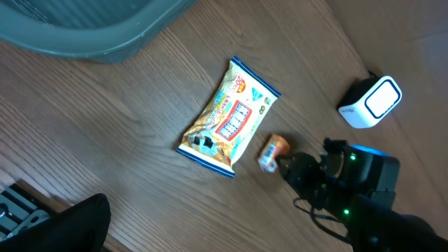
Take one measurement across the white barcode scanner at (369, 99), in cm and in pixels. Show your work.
Physical span ~ 10.7 cm
Edge pixels: (355, 84), (384, 115)
Apparent span = sqrt((384 - 355)**2 + (115 - 84)**2) = 42 px
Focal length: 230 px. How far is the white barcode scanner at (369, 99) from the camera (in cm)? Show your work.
Depth = focal length * physical span / apparent span = 230 * 10.7 / 42 = 58.6 cm
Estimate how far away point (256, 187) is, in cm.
51.9
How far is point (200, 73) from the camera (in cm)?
46.2
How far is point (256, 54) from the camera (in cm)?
50.8
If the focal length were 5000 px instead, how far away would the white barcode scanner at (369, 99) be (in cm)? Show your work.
Depth = focal length * physical span / apparent span = 5000 * 10.7 / 42 = 1273.8 cm
